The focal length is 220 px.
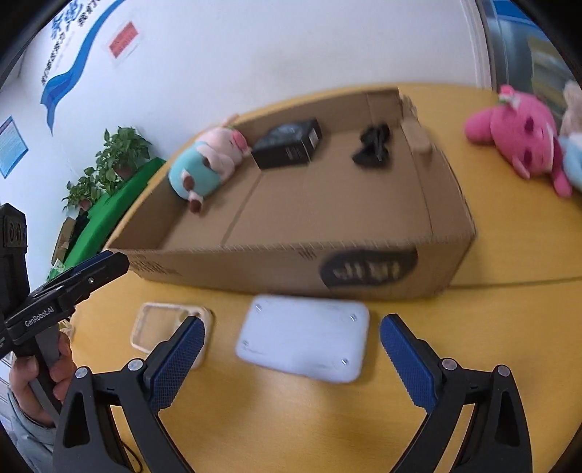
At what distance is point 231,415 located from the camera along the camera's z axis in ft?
0.530

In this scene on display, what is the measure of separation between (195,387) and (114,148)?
136.4 cm

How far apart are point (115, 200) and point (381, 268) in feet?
4.392

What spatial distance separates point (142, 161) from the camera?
108.5 centimetres

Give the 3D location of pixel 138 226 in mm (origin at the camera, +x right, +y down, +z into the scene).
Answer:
(-269, -46, 326)

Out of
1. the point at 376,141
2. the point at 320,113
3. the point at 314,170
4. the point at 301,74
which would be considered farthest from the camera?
the point at 301,74

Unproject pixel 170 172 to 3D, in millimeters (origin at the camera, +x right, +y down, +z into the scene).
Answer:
(-225, -149, 354)

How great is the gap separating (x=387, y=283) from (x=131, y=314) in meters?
0.380

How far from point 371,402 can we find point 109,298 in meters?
0.511

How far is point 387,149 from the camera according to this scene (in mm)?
302

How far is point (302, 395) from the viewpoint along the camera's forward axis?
158mm

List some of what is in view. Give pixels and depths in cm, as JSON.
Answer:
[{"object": "cardboard box", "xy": [291, 262], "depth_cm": 15.4}, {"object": "white rounded slab", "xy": [303, 337], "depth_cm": 16.5}]

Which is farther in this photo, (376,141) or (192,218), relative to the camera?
(192,218)

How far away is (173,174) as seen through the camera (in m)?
0.346

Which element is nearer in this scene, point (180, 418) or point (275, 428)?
point (275, 428)

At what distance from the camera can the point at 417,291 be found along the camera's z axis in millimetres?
156

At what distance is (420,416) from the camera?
0.370 feet

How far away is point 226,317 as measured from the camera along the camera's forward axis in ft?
0.759
